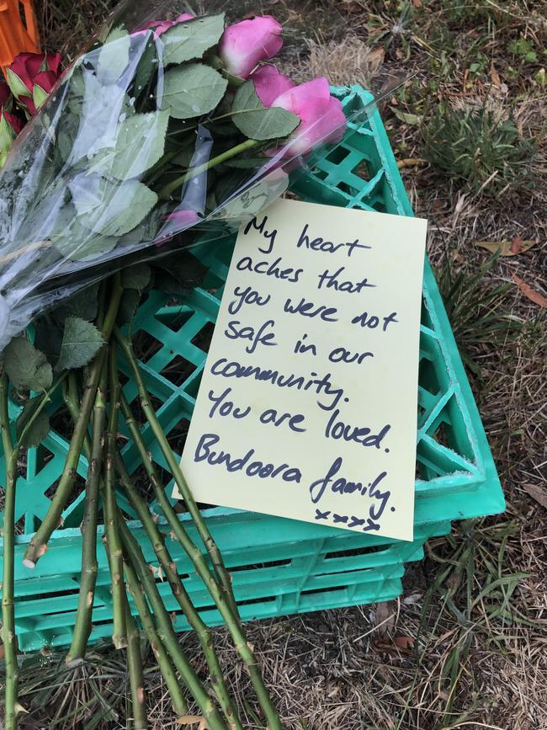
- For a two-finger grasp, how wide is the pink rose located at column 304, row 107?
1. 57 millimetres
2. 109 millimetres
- 1
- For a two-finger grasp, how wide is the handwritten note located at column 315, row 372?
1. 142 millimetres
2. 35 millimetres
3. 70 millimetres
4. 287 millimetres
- 1
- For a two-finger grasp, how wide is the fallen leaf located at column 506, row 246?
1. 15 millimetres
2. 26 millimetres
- 1
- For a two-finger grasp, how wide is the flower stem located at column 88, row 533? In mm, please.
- 7 millimetres
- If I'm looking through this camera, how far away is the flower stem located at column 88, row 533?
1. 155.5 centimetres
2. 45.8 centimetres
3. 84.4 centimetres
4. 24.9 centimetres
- 2
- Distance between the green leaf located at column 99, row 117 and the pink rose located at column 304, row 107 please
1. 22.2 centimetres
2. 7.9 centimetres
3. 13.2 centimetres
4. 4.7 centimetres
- 3
